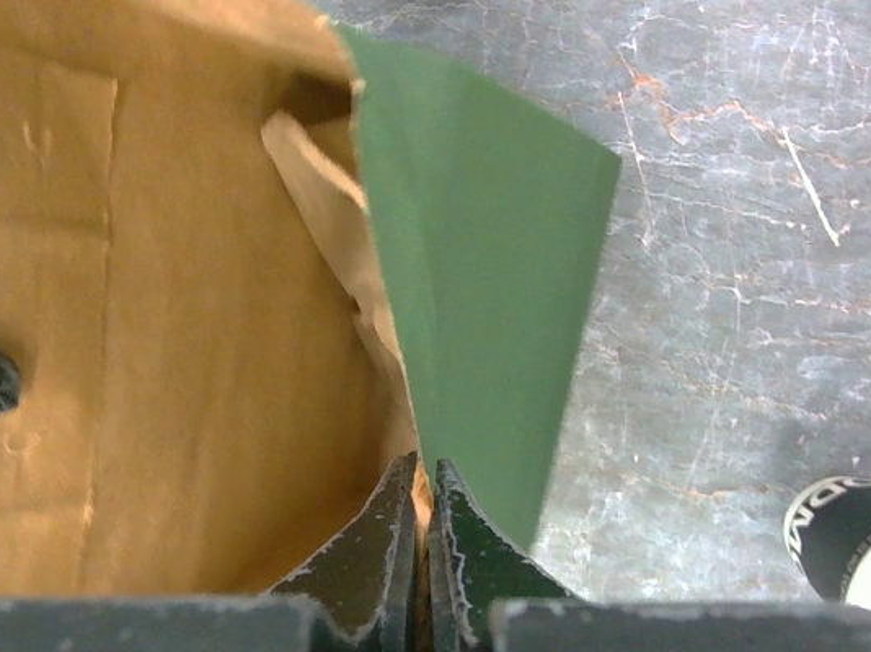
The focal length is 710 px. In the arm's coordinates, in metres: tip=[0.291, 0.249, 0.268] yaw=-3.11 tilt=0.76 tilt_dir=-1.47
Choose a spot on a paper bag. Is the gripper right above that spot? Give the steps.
Paper bag: pixel (268, 261)
Going straight down, the gripper lands at: (457, 366)
Offset right in the image ≈ -0.065 m
Offset up in the image ≈ 0.051 m
Image right, in the arm's axes = (cos(yaw), sin(yaw)) = (cos(-3.11), sin(-3.11)) = (-1.000, -0.032)
Image up, in the arm's axes = (-sin(yaw), cos(yaw)) = (0.032, -1.000)
Move = offset right × image right + offset up × image up = -0.065 × (-1.000, -0.032) + 0.051 × (0.032, -1.000) = (0.067, -0.049) m
Target = tip + move = (0.291, 0.249) + (0.067, -0.049) = (0.358, 0.200) m
Distance to move = √(0.067² + (-0.049)²) = 0.083 m
Lined up (within 0.02 m)? 0.083 ≥ 0.02, so no
